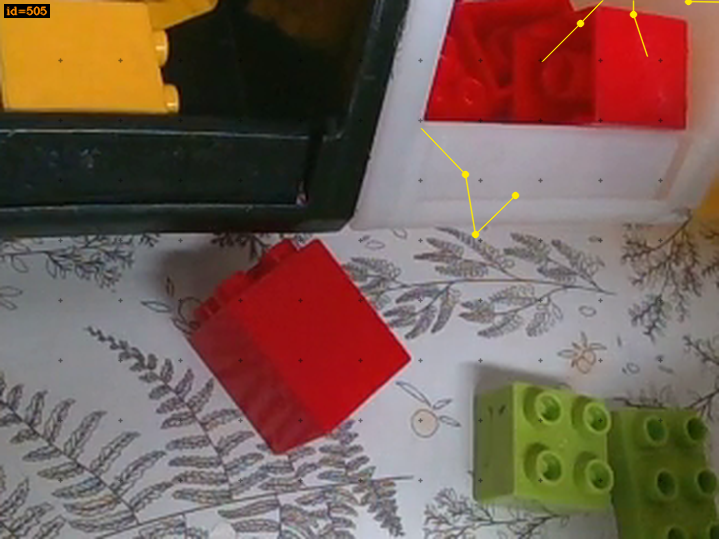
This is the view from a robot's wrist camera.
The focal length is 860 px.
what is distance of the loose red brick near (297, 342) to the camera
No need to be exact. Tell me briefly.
I'd say 8 inches.
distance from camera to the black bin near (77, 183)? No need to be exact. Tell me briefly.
It's 7 inches away.
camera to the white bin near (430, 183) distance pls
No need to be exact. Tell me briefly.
Around 9 inches.
